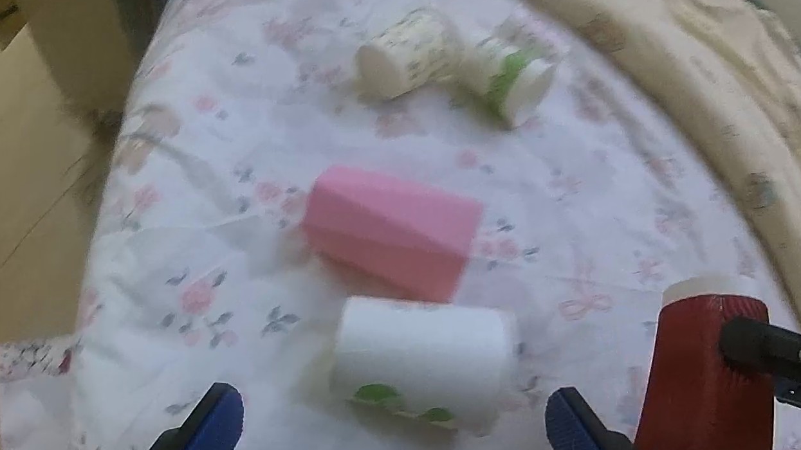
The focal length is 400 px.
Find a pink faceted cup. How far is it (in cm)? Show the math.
Position in the image: (394, 235)
Opposite edges: (305, 209), (469, 258)
Size in the image = √((469 − 305)² + (258 − 209)²) = 171 px
Actual size ≈ 9.6 cm
Distance = focal length × actual size ÷ size in the image = 400 × 9.6 ÷ 171 = 22.5 cm
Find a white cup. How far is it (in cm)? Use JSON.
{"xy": [423, 364], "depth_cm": 18.0}
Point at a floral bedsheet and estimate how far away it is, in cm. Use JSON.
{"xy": [616, 177], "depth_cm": 34.8}
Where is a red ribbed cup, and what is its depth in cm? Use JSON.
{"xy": [706, 383], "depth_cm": 12.2}
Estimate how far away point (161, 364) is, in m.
0.19
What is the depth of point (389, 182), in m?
0.22
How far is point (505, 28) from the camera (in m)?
0.33
